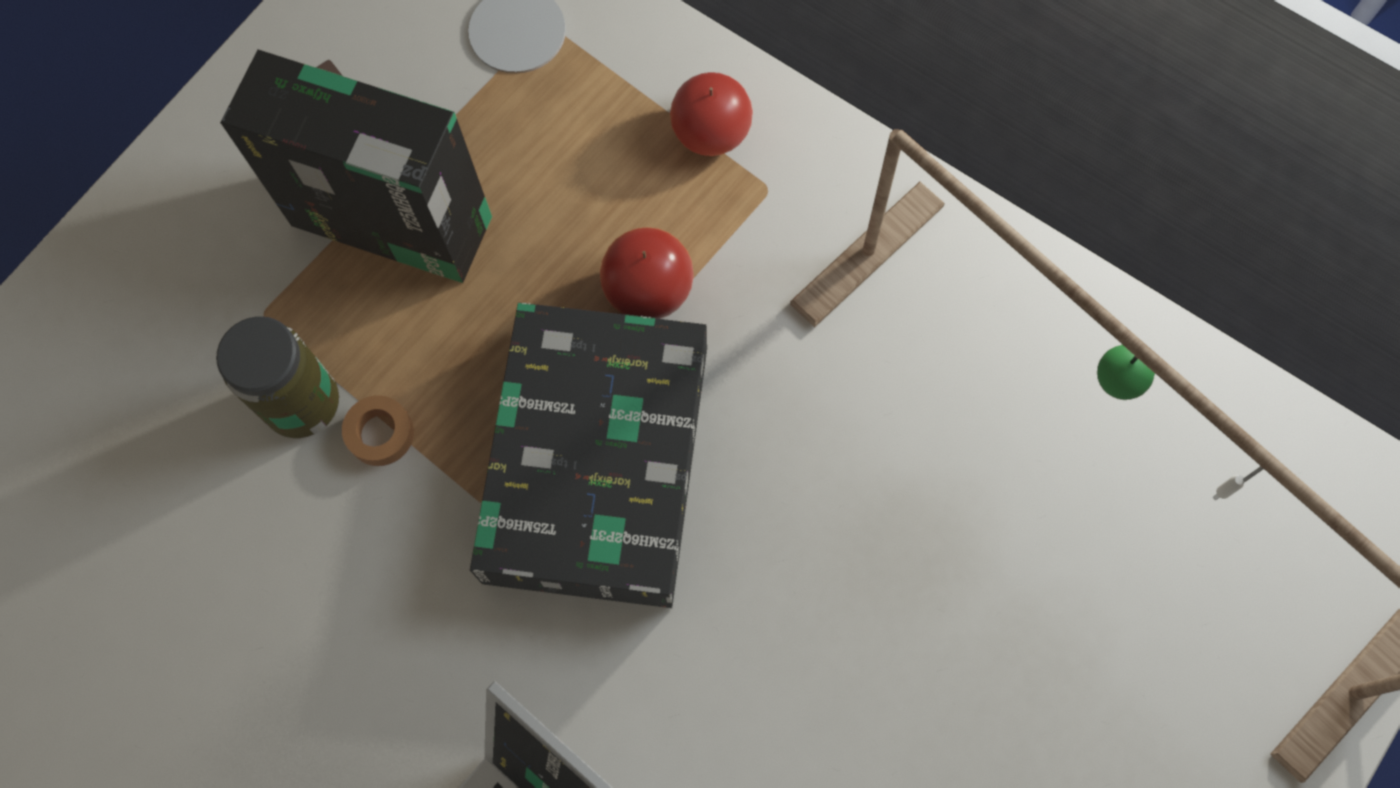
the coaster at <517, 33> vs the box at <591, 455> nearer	box
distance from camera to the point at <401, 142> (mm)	1056
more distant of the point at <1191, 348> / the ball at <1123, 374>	point at <1191, 348>
